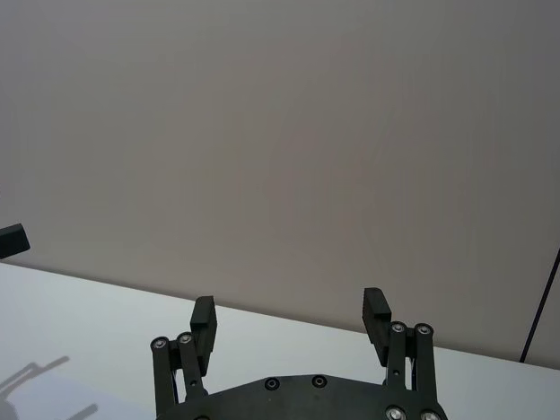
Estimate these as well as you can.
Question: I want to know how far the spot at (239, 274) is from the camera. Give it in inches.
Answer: 18.4 inches

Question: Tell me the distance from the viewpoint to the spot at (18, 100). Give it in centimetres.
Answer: 47.0 centimetres

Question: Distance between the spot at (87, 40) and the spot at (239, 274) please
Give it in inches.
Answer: 13.2 inches

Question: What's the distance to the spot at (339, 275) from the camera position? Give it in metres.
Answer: 0.429 metres

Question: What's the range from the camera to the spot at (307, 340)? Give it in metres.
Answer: 0.426 metres

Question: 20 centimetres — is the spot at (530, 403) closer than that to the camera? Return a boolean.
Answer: false

